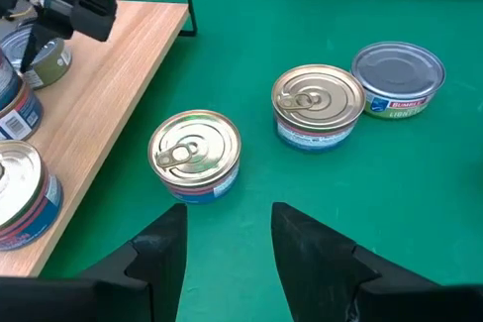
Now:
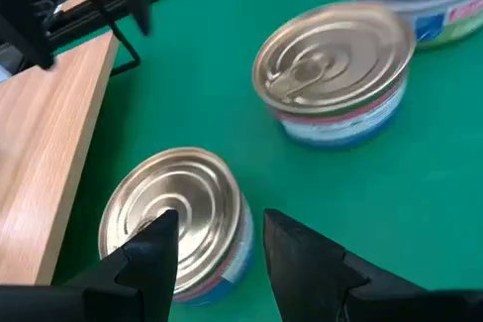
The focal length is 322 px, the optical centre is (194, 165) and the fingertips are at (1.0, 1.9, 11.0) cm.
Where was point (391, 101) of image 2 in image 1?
[339, 136]
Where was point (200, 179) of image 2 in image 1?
[220, 134]
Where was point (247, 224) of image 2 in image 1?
[236, 169]
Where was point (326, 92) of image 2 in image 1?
[307, 117]
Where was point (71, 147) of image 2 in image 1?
[138, 81]
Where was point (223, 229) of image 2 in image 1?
[223, 165]
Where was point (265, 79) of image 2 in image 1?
[279, 94]
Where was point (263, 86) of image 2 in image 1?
[276, 97]
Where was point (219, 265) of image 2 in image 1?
[214, 182]
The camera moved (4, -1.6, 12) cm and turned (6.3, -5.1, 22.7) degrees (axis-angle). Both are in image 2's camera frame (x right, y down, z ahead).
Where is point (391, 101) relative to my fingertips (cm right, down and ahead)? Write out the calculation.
Same point in image 1: (339, 136)
Lens distortion: small
With the camera's turn undone = (339, 136) rotated by (-6.3, 5.1, -22.7) degrees = (355, 109)
Parallax in x = 355 - 391 = -36 px
Pixels from centre = 355 - 194 = 161 px
Depth = (focal length × move right - pixels from centre × move ahead) / parallax = (322 × 4 - 161 × 12) / (-36) = (1288 - 1932) / (-36) = -644 / (-36) = 17.9 cm
Right of the camera = (x - centre x) × depth / focal length = (391 - 194) × 17.9 / 322 = 11.0 cm
Down from the camera = (y - centre y) × depth / focal length = (101 - 165) × 17.9 / 322 = -3.6 cm
From the fingertips = (right, down, depth) - fingertips = (11.0, -3.6, 17.9) - (1.0, 1.9, 11.0) = (10.0, -5.5, 6.9) cm
If I closed now, would that point be between the fingertips? no
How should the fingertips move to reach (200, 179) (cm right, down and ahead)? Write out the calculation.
Same point in image 1: (220, 134)
Lens distortion: small
With the camera's turn undone = (220, 134) rotated by (-6.3, 5.1, -22.7) degrees = (241, 155)
Parallax in x = 241 - 200 = 41 px
Pixels from centre = 241 - 194 = 47 px
Depth = (focal length × move right - pixels from centre × move ahead) / parallax = (322 × 4 - 47 × 12) / 41 = (1288 - 564) / 41 = 724 / 41 = 17.7 cm
Right of the camera = (x - centre x) × depth / focal length = (200 - 194) × 17.7 / 322 = 0.3 cm
Down from the camera = (y - centre y) × depth / focal length = (179 - 165) × 17.7 / 322 = 0.8 cm
From the fingertips = (right, down, depth) - fingertips = (0.3, 0.8, 17.7) - (1.0, 1.9, 11.0) = (-0.7, -1.1, 6.7) cm
If I closed now, would that point be between the fingertips? no
